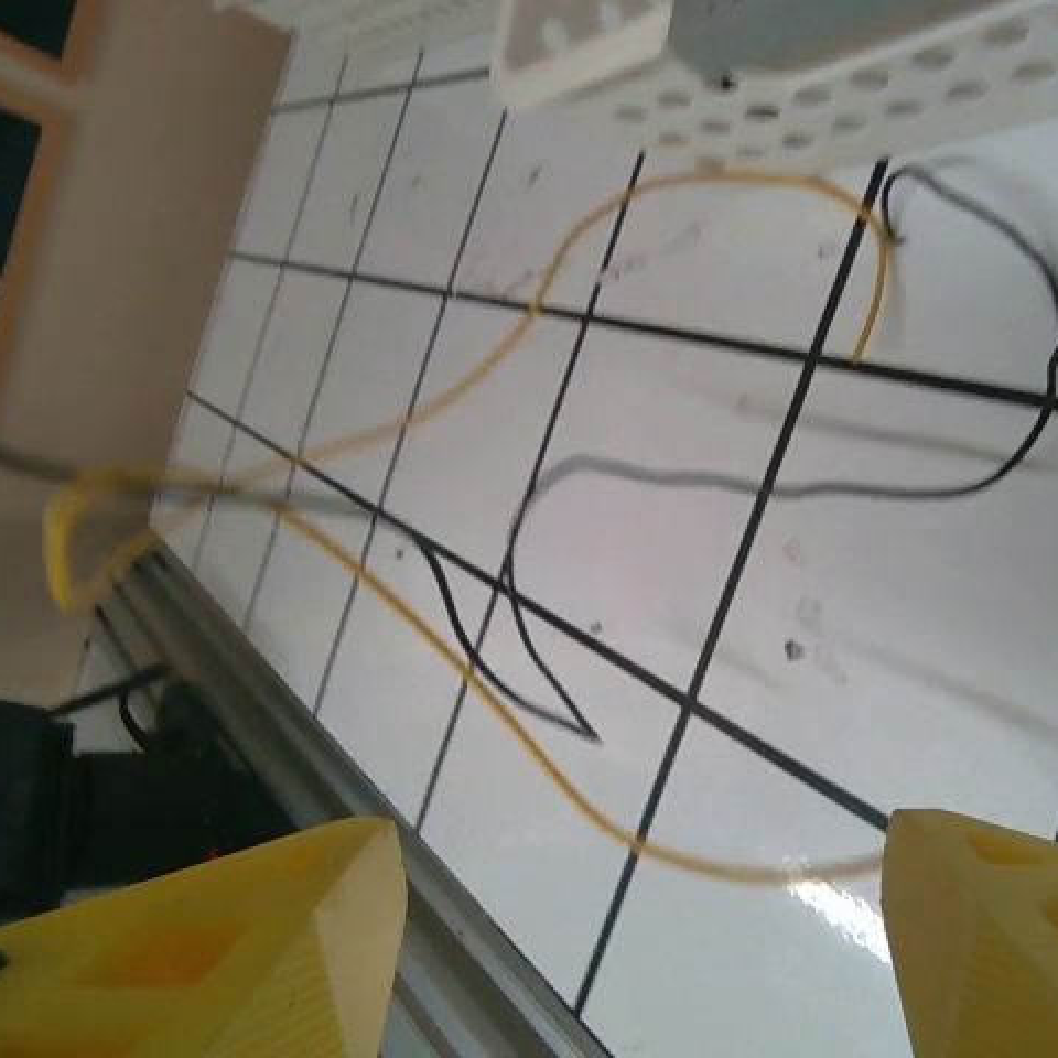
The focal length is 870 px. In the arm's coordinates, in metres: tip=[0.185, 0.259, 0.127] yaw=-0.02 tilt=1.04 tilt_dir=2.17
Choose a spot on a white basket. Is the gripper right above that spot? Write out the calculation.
White basket: at (1017, 60)
Spot straight below the gripper: (1054, 835)
Gap right in the picture ≈ 0.030 m, ignoring height (the point only appears left of the landing spot because of the viewpoint)
Gap up in the picture ≈ 0.149 m
Picture right, in the arm's axes = (cos(yaw), sin(yaw)) = (cos(-0.02), sin(-0.02)) = (1.000, -0.020)
Picture up, in the arm's axes = (-sin(yaw), cos(yaw)) = (0.020, 1.000)
Move = gap right × picture right + gap up × picture up = 0.030 × (1.000, -0.020) + 0.149 × (0.020, 1.000) = (0.033, 0.148) m
New position = tip + move = (0.185, 0.259) + (0.033, 0.148) = (0.218, 0.407) m
Distance to move = √(0.033² + 0.148²) = 0.152 m
Lined up (within 0.02 m)? 0.152 ≥ 0.02, so no
